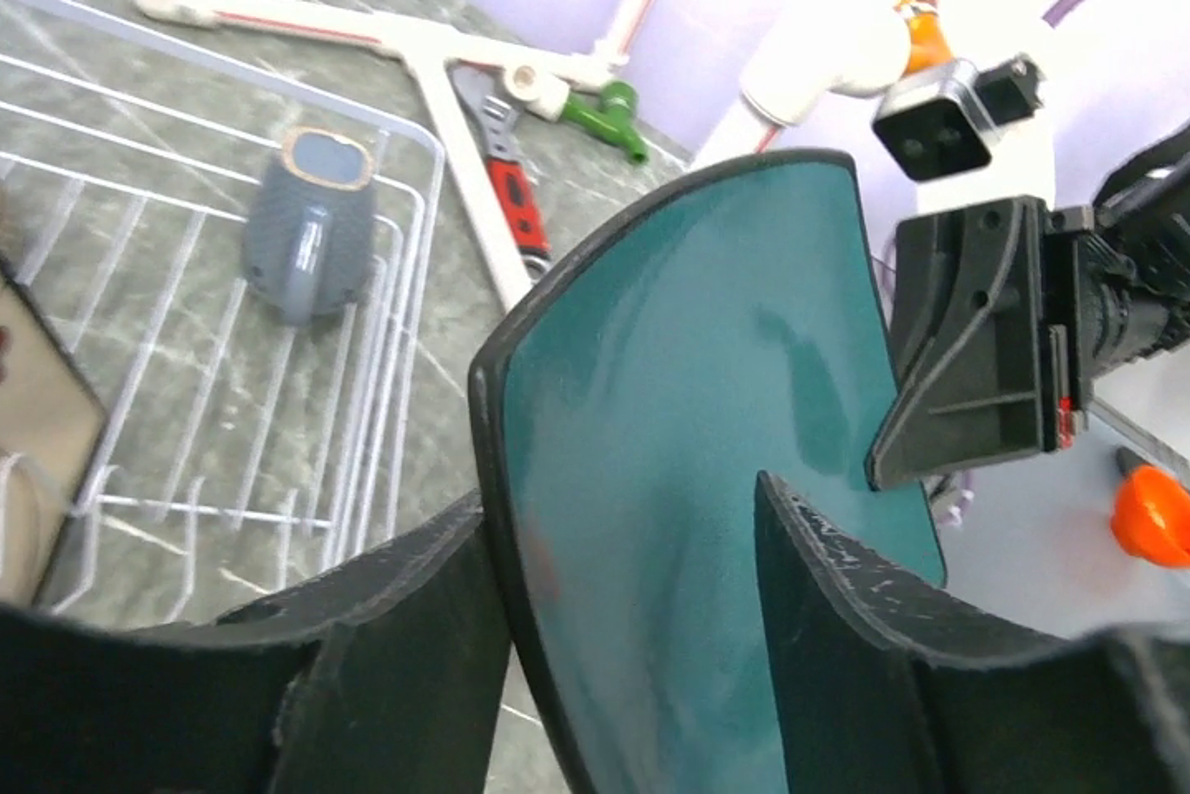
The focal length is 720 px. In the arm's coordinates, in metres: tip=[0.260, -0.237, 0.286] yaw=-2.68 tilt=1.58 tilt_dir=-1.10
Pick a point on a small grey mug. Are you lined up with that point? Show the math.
Small grey mug: pixel (309, 227)
Where the gripper would land if lowered vertically: (641, 484)
Gap right in the image ≈ -0.118 m
Gap up in the image ≈ 0.216 m
Image right, in the arm's axes = (cos(yaw), sin(yaw)) = (cos(-2.68), sin(-2.68)) = (-0.895, -0.445)
Image up, in the arm's axes = (-sin(yaw), cos(yaw)) = (0.445, -0.895)
Move = gap right × image right + gap up × image up = -0.118 × (-0.895, -0.445) + 0.216 × (0.445, -0.895) = (0.202, -0.141) m
Goal = tip + move = (0.260, -0.237) + (0.202, -0.141) = (0.462, -0.378) m
Length of the move = √(0.202² + (-0.141)²) = 0.246 m
Lined up (within 0.02 m)? 0.246 ≥ 0.02, so no
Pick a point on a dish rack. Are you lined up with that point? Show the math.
Dish rack: pixel (242, 488)
Where the gripper would land if lowered vertically: (641, 484)
Gap right in the image ≈ -0.110 m
Gap up in the image ≈ 0.116 m
Image right, in the arm's axes = (cos(yaw), sin(yaw)) = (cos(-2.68), sin(-2.68)) = (-0.895, -0.445)
Image up, in the arm's axes = (-sin(yaw), cos(yaw)) = (0.445, -0.895)
Move = gap right × image right + gap up × image up = -0.110 × (-0.895, -0.445) + 0.116 × (0.445, -0.895) = (0.150, -0.055) m
Goal = tip + move = (0.260, -0.237) + (0.150, -0.055) = (0.410, -0.292) m
Length of the move = √(0.150² + (-0.055)²) = 0.160 m
Lined up (within 0.02 m)? 0.160 ≥ 0.02, so no
